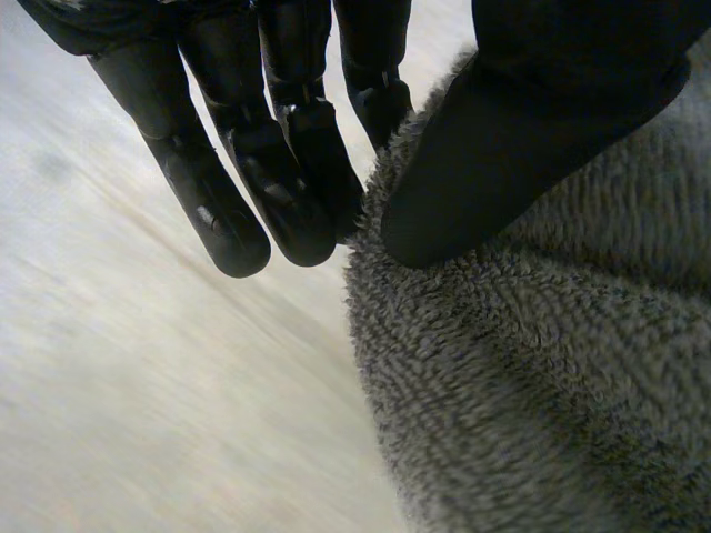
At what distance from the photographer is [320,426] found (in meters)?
0.489

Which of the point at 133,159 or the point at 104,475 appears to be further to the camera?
the point at 133,159

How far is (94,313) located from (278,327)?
0.801 ft

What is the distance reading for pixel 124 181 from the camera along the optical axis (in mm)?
685

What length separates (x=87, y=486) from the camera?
462mm

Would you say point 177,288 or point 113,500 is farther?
point 177,288

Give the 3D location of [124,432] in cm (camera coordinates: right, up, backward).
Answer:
(-26.2, -18.4, -49.0)

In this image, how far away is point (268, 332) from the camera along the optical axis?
0.548 metres

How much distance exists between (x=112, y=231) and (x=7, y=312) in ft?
0.546

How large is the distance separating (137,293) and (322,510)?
1.190ft

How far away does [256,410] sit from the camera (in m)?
0.500

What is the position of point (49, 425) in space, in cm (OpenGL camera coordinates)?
(-35.2, -17.9, -49.5)

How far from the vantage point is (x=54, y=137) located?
0.744 meters

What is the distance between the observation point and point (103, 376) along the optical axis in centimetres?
52.3

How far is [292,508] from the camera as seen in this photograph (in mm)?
449

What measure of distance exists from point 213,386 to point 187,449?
0.072 m

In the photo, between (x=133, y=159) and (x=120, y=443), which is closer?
(x=120, y=443)
